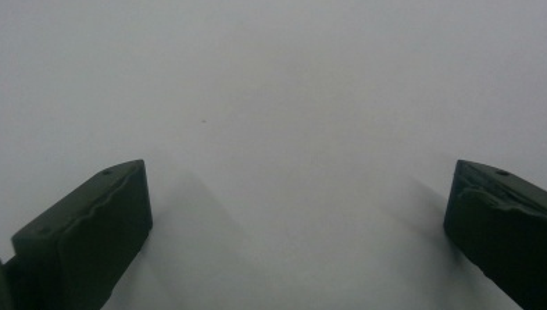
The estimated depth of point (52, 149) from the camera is 10.7 cm.
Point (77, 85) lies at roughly 11.9 cm from the camera.
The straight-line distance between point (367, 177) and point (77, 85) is 11.7 cm.
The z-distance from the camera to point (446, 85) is 11.9 cm.
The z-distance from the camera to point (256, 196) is 10.0 cm.
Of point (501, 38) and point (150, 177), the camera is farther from point (501, 38).
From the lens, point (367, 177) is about 10.3 cm away.
